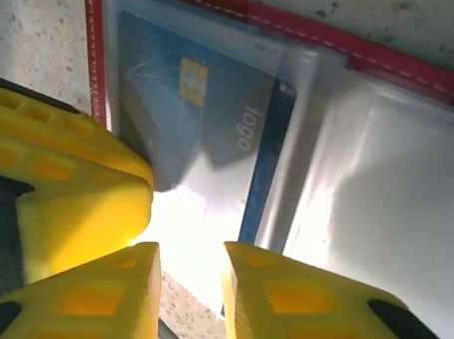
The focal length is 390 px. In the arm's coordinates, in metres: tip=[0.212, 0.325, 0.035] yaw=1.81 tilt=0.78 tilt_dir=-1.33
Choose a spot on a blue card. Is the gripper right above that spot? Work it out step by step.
Blue card: at (194, 103)
Going straight down, the gripper lands at: (237, 224)
Offset right in the image ≈ -0.015 m
Offset up in the image ≈ 0.030 m
Image right, in the arm's axes = (cos(yaw), sin(yaw)) = (cos(1.81), sin(1.81)) = (-0.237, 0.972)
Image up, in the arm's axes = (-sin(yaw), cos(yaw)) = (-0.972, -0.237)
Move = offset right × image right + offset up × image up = -0.015 × (-0.237, 0.972) + 0.030 × (-0.972, -0.237) = (-0.026, -0.022) m
Goal = tip + move = (0.212, 0.325) + (-0.026, -0.022) = (0.186, 0.303) m
Length of the move = √((-0.026)² + (-0.022)²) = 0.034 m
Lined up (within 0.02 m)? 0.034 ≥ 0.02, so no
